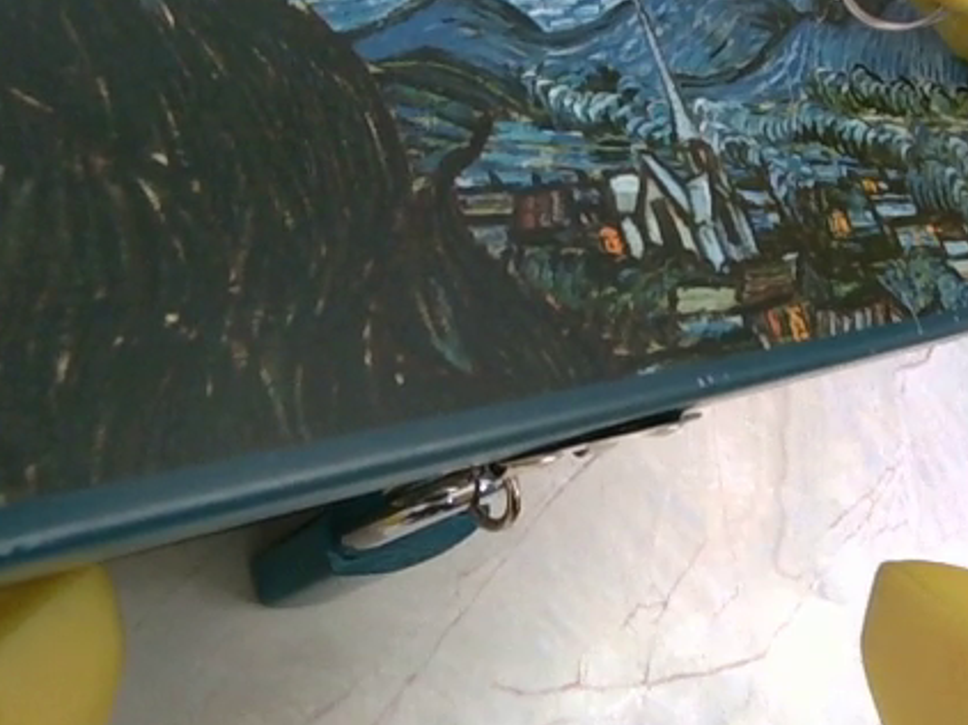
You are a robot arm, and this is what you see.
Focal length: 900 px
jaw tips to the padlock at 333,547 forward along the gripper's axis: 3 centimetres.
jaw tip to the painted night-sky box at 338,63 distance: 6 centimetres.
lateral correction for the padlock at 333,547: Left.
